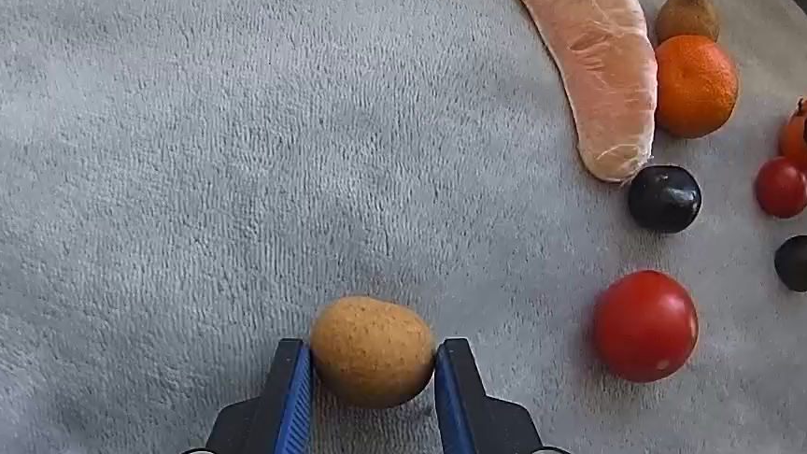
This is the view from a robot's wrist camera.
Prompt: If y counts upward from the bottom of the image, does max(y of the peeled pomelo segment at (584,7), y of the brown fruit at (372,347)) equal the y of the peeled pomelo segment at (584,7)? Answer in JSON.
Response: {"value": "yes"}

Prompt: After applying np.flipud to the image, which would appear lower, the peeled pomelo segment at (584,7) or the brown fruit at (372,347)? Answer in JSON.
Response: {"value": "the peeled pomelo segment"}

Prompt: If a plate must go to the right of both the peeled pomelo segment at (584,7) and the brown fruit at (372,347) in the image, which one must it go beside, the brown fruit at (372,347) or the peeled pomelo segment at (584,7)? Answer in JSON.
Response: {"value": "the peeled pomelo segment"}

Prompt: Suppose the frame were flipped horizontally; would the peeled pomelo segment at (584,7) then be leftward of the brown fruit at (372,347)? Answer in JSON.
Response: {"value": "yes"}

